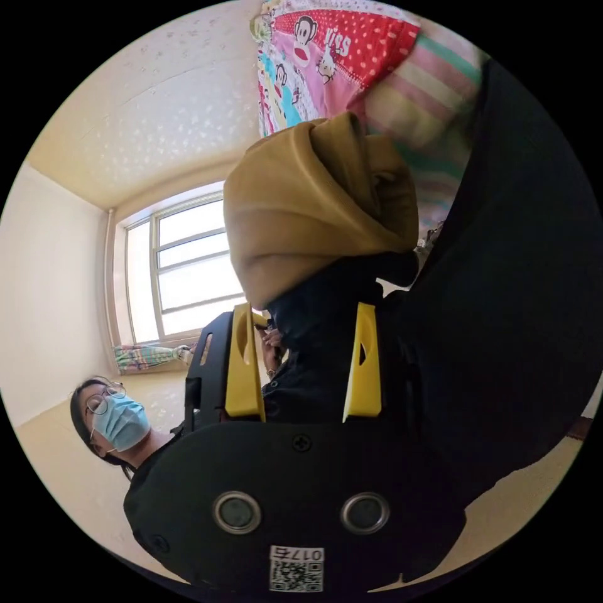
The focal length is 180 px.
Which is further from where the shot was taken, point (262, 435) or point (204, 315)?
point (204, 315)

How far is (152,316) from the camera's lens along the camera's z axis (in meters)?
1.795

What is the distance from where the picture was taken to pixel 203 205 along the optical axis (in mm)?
1815

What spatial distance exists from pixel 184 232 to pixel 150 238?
1.839 ft

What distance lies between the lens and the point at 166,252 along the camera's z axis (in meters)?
1.778

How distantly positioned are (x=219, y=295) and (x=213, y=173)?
4.936ft

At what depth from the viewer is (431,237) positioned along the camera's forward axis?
0.358m

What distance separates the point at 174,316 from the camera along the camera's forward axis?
1.808m

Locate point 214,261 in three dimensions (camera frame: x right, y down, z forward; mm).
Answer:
(-1010, -525, 1839)

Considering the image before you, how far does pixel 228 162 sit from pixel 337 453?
8.310 ft

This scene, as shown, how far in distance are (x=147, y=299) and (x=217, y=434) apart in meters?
2.661

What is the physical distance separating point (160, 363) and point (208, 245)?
1.475m

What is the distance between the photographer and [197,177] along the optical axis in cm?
156.9

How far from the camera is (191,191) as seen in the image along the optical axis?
1610 millimetres

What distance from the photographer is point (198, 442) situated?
41 mm

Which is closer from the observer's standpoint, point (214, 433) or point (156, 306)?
point (214, 433)

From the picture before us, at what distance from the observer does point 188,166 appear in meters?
1.418

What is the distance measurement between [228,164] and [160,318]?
80.95 inches

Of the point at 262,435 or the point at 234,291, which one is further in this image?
the point at 234,291

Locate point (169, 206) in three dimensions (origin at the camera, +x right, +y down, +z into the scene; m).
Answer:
(-1.747, -1.321, 1.706)

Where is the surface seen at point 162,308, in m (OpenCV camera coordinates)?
(-1.738, 0.008, 1.794)
